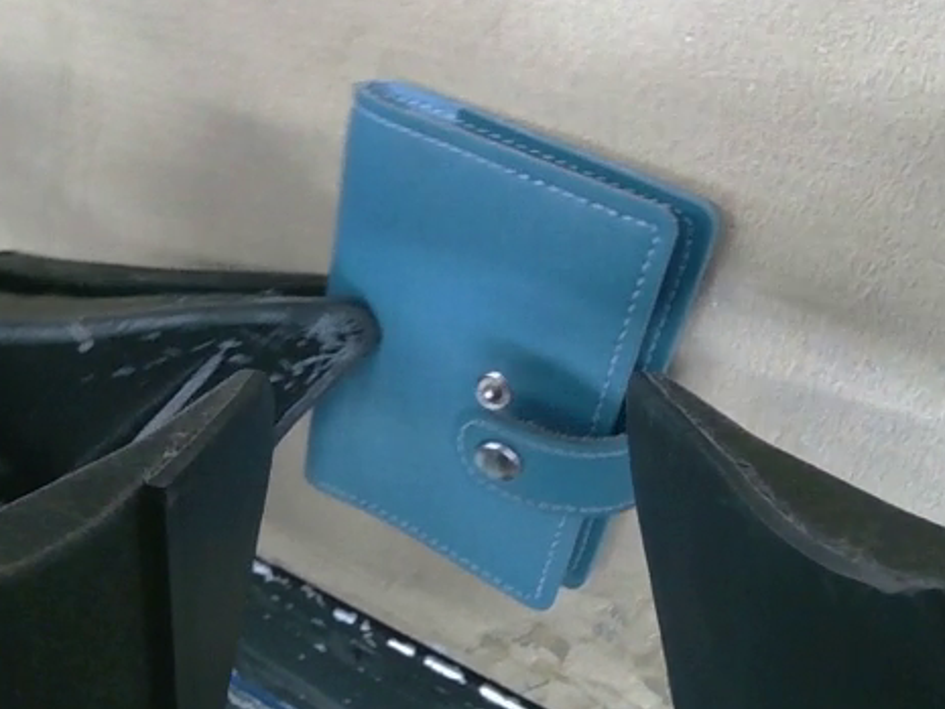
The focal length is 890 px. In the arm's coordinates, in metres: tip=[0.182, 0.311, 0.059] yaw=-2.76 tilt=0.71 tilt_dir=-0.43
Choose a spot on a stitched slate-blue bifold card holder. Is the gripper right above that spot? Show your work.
Stitched slate-blue bifold card holder: pixel (521, 256)
Spot straight below the gripper: (534, 317)
Error right in the picture ≈ -0.004 m
Error up in the picture ≈ 0.011 m
Picture right, in the arm's axes = (cos(yaw), sin(yaw)) = (cos(-2.76), sin(-2.76)) = (-0.928, -0.372)
Picture up, in the arm's axes = (-sin(yaw), cos(yaw)) = (0.372, -0.928)
Move = error right * picture right + error up * picture up = -0.004 * (-0.928, -0.372) + 0.011 * (0.372, -0.928) = (0.008, -0.009) m
Goal = tip + move = (0.182, 0.311) + (0.008, -0.009) = (0.190, 0.302) m
Distance to move = sqrt(0.008^2 + (-0.009)^2) = 0.012 m
Lined up (within 0.02 m)? 0.012 < 0.02, so yes
